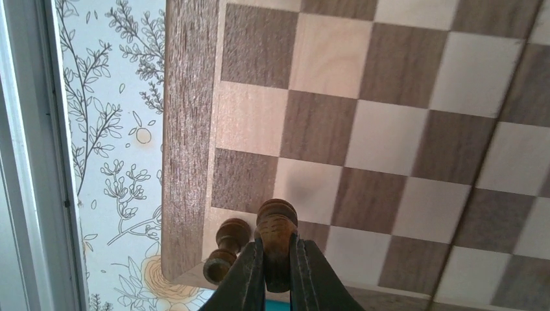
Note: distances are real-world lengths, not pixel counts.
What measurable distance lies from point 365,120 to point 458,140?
0.04 m

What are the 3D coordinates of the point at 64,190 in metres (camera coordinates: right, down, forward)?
(-0.144, 0.022, 0.187)

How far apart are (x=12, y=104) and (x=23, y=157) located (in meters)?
0.03

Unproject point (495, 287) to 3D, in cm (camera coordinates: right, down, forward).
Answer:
(11.0, 6.5, 13.9)

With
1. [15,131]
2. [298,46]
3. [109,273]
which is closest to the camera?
[298,46]

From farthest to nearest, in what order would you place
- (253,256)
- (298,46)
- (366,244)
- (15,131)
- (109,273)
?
(109,273)
(15,131)
(366,244)
(298,46)
(253,256)

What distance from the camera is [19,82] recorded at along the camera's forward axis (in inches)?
6.01

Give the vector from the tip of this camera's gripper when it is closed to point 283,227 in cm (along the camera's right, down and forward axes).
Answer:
(0.0, -1.0, 0.2)

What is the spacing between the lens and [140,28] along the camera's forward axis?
0.463 ft

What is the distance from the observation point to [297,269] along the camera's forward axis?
2.90 inches

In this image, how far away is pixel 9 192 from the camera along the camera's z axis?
0.17 m

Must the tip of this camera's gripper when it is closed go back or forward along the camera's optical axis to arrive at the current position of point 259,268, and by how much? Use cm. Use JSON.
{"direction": "back", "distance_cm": 2.2}

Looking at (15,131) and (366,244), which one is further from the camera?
(15,131)

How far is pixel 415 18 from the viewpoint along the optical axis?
0.11 m

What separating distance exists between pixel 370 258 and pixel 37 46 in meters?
0.21

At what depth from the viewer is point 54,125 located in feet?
0.57

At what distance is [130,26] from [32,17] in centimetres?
6.0

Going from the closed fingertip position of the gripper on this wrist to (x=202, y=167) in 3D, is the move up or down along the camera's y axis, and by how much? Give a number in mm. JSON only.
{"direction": "up", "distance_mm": 29}

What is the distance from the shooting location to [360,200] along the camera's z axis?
13.2 centimetres

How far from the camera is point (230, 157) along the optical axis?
13.1cm

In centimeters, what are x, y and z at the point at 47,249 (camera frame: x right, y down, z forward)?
(-15.3, 6.1, 18.5)

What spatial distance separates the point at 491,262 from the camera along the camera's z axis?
135 millimetres

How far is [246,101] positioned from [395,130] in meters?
0.07

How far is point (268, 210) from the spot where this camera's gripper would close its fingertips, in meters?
0.02

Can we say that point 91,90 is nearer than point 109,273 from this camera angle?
Yes

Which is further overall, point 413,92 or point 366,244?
point 366,244

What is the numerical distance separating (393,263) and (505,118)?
8.2cm
